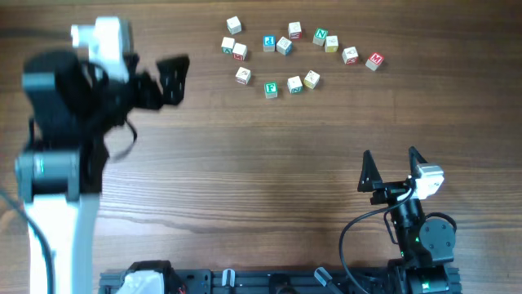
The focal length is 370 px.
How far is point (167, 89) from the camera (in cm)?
51.8
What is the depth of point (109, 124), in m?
0.475
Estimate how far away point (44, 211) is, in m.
0.385
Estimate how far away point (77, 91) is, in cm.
41.6
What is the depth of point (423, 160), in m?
0.720
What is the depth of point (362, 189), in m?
0.710
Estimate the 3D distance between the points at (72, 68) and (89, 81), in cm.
3.2
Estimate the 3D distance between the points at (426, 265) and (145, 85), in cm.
50.9
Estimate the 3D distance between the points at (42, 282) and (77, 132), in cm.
16.2
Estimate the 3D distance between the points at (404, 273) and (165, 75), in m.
0.511
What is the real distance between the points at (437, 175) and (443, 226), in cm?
13.4
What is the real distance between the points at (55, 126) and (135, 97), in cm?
11.8
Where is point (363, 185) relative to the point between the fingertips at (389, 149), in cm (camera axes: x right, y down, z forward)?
-5.8, 6.9, -2.3
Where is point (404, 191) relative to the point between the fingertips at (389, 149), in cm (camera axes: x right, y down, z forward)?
0.6, 7.5, -6.5
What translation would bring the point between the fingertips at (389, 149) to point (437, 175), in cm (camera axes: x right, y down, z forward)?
7.6, 4.9, -4.3
